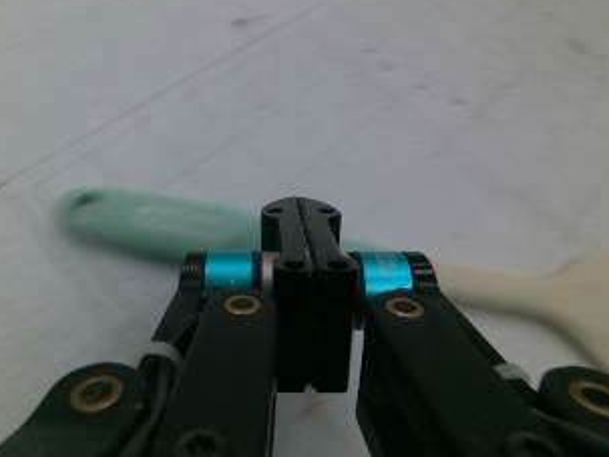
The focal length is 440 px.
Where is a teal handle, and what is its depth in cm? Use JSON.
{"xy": [155, 226], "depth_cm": 12.5}
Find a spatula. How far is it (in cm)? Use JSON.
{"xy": [607, 300], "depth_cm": 13.0}
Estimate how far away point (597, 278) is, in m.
0.133
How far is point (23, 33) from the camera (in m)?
0.157
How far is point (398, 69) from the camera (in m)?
0.168
